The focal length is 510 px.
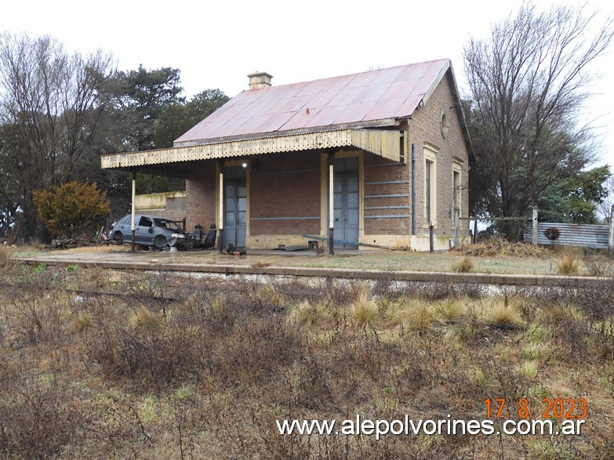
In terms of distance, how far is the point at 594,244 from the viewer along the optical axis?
15.7 m

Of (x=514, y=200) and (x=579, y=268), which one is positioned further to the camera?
(x=514, y=200)

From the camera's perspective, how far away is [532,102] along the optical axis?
19.2 metres

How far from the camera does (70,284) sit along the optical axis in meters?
8.99

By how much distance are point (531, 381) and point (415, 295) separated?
2570 mm

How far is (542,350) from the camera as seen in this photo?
434 cm

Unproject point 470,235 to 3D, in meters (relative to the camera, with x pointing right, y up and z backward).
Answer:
(6.46, -0.22, -20.16)

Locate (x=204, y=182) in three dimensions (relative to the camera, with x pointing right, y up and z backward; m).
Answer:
(-3.74, 1.72, -18.55)

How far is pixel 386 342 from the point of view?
4.76m

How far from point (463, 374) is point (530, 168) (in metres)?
17.3

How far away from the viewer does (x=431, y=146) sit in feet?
53.6

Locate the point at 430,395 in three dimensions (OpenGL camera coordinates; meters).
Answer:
(0.88, -1.18, -3.64)

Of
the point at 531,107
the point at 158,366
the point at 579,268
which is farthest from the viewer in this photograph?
the point at 531,107

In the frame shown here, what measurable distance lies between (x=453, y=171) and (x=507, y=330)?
48.8 ft

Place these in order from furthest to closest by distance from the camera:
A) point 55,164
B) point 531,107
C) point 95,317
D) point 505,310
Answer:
point 55,164, point 531,107, point 95,317, point 505,310

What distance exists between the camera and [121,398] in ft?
13.1

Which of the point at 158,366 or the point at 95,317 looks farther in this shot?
the point at 95,317

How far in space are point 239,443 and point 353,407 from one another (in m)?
0.87

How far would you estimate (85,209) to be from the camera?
20.0m

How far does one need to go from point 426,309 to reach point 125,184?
27.7m

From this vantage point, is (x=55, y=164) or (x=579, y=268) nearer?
(x=579, y=268)

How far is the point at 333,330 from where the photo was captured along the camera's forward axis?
5.18 meters

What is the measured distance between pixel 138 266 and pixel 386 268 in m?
5.15
